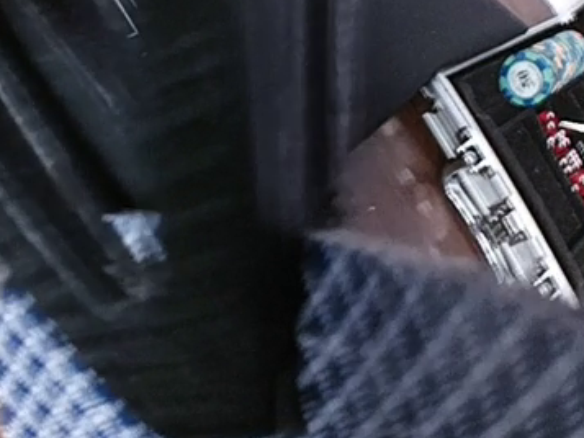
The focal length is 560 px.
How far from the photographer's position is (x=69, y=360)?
5.7 cm

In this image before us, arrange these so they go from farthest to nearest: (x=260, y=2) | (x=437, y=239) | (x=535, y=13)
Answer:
(x=535, y=13) > (x=437, y=239) > (x=260, y=2)

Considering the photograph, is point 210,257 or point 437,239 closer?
point 210,257

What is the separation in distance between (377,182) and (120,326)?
0.965 feet

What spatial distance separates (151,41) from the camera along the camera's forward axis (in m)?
0.037

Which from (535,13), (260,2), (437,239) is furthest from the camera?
(535,13)

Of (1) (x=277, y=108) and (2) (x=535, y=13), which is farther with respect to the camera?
(2) (x=535, y=13)

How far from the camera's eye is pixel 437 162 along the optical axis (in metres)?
0.358

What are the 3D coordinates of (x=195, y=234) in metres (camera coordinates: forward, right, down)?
(0.044, -0.008, 0.001)

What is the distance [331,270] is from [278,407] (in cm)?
1.6

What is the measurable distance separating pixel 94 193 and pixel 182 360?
18mm

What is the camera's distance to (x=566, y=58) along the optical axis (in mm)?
388

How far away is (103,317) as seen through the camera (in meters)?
0.049

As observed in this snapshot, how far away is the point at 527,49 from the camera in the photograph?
37.9cm

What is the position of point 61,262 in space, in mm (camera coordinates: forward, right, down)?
(48, -21, 4)

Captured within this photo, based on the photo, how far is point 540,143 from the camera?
38.1 cm

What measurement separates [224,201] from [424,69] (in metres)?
0.293

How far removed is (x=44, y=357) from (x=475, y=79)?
358 mm

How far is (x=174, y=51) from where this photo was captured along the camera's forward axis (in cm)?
3.7

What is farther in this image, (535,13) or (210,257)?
(535,13)

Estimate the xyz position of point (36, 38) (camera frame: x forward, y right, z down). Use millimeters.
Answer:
(57, -29, -21)

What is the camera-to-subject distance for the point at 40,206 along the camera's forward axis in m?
0.047
